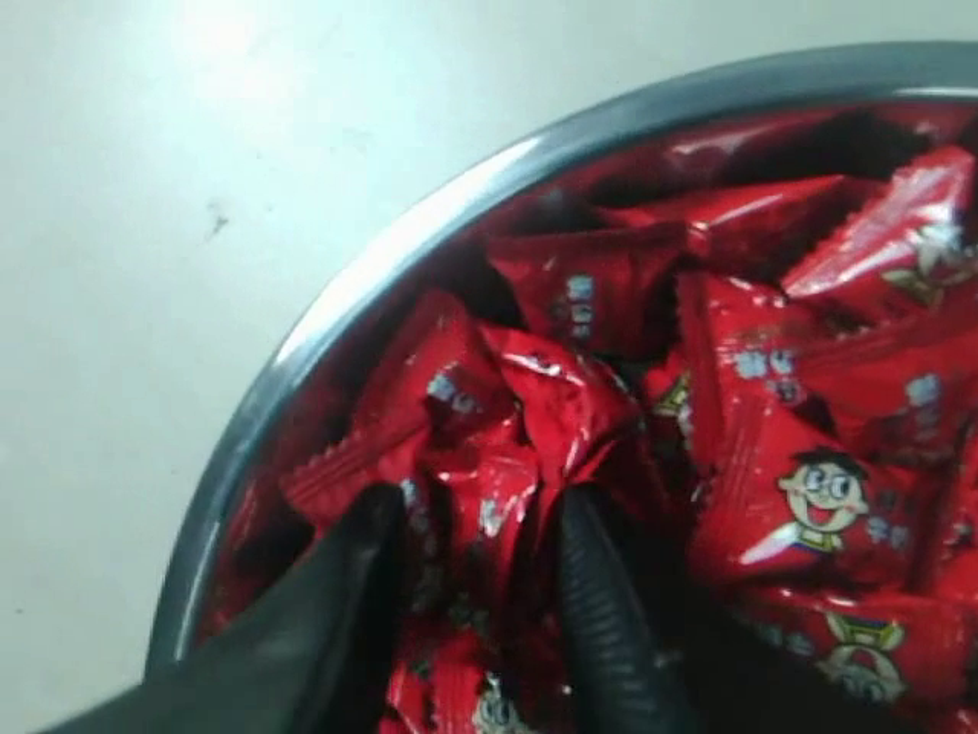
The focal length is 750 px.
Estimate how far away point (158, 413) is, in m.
0.186
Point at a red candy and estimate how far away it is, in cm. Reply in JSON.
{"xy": [891, 260], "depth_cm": 11.3}
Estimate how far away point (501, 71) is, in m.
0.164
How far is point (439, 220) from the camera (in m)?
0.126
